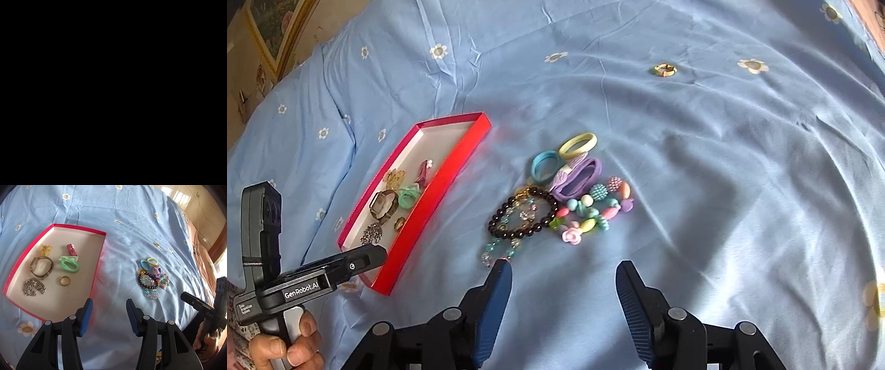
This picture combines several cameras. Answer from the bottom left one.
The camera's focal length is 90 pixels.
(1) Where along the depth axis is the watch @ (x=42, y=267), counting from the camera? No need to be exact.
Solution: 7in
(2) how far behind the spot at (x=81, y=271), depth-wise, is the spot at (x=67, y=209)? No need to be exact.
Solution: 4in
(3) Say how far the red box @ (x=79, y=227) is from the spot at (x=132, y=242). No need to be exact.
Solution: 8in
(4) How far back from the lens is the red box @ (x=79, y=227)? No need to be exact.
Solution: 10in
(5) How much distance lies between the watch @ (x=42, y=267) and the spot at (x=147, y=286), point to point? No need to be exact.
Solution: 11in
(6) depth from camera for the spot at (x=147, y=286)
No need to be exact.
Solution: 8in
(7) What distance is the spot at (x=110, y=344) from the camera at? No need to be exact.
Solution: 5in
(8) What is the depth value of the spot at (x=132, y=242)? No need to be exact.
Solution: 12in
